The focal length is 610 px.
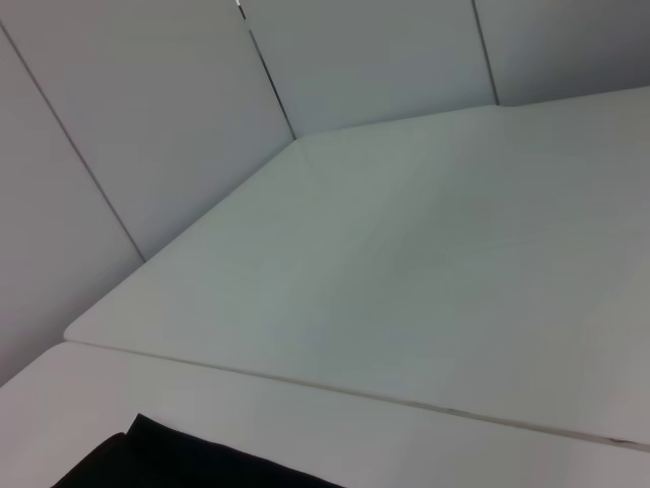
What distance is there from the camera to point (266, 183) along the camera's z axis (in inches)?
40.15

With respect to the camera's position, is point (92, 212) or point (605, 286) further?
point (92, 212)

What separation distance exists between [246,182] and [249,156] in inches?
2.15

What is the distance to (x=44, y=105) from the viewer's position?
0.82 meters

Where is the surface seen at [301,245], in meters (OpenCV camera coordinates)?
(-0.038, -0.001, 0.772)

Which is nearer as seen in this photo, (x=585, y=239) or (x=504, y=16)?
(x=585, y=239)

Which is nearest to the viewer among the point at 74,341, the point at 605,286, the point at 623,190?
the point at 605,286

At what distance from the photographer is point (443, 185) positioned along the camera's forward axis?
0.76 metres

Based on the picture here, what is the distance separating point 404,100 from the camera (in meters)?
1.00

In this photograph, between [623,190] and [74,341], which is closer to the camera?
[623,190]

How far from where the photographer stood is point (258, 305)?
0.68 metres

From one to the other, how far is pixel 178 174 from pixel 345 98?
310 millimetres

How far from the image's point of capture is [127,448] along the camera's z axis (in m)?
0.55

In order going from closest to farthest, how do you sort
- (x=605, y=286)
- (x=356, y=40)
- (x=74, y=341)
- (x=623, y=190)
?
(x=605, y=286) < (x=623, y=190) < (x=74, y=341) < (x=356, y=40)

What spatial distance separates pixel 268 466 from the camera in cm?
46.7

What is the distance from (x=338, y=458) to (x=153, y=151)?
0.64 m

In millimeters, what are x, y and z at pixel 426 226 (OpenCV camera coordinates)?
(107, -23, 695)

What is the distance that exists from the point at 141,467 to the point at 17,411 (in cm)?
24.9

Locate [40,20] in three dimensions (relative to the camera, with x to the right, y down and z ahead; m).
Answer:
(-0.380, -0.295, 0.812)

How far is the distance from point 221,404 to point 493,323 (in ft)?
0.82

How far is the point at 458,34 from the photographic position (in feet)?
2.91

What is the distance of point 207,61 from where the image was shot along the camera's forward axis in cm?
100.5

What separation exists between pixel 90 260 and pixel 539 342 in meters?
0.66
